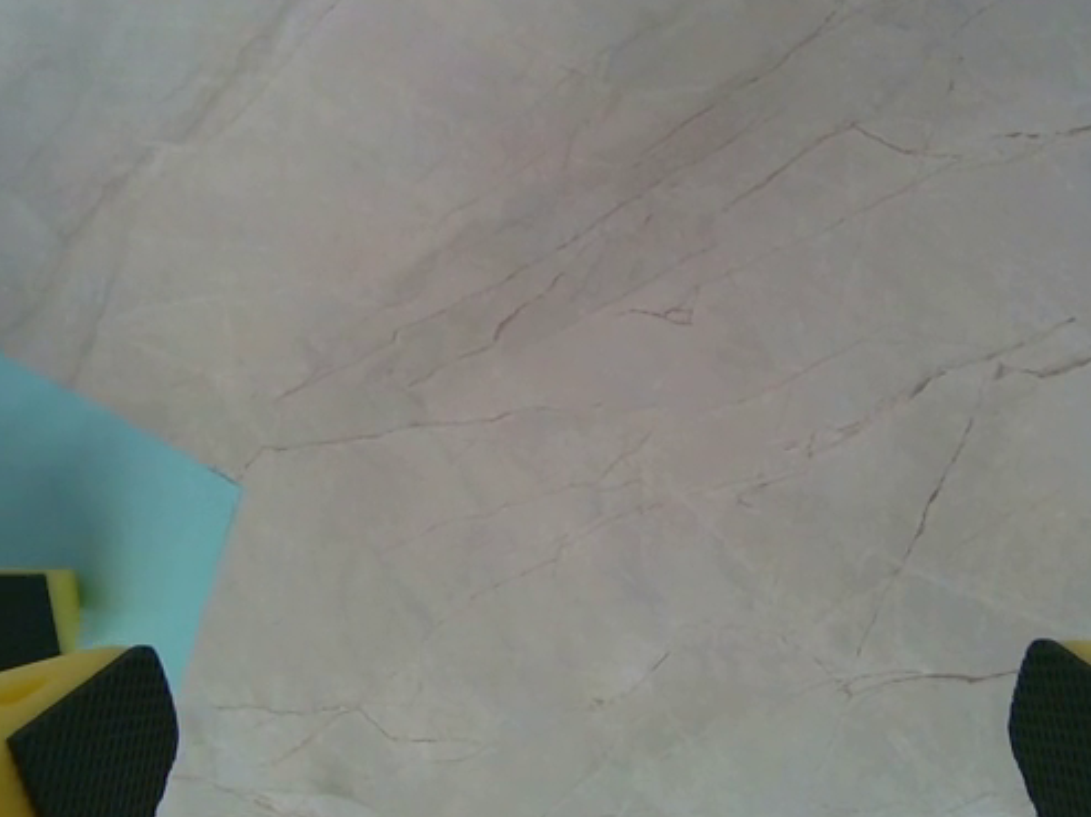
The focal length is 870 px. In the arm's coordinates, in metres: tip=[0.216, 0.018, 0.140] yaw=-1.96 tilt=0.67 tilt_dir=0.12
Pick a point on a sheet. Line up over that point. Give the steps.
Sheet: at (36, 471)
Going straight down, the gripper lands at: (785, 557)
Error right in the picture ≈ -0.276 m
Error up in the picture ≈ 0.023 m
Picture right, in the arm's axes = (cos(yaw), sin(yaw)) = (cos(-1.96), sin(-1.96)) = (-0.379, -0.925)
Picture up, in the arm's axes = (-sin(yaw), cos(yaw)) = (0.925, -0.379)
Move = error right × picture right + error up × picture up = -0.276 × (-0.379, -0.925) + 0.023 × (0.925, -0.379) = (0.126, 0.247) m
Target = tip + move = (0.216, 0.018) + (0.126, 0.247) = (0.342, 0.265) m
Length of the move = √(0.126² + 0.247²) = 0.277 m
Already lined up (within 0.02 m)? 0.277 ≥ 0.02, so no
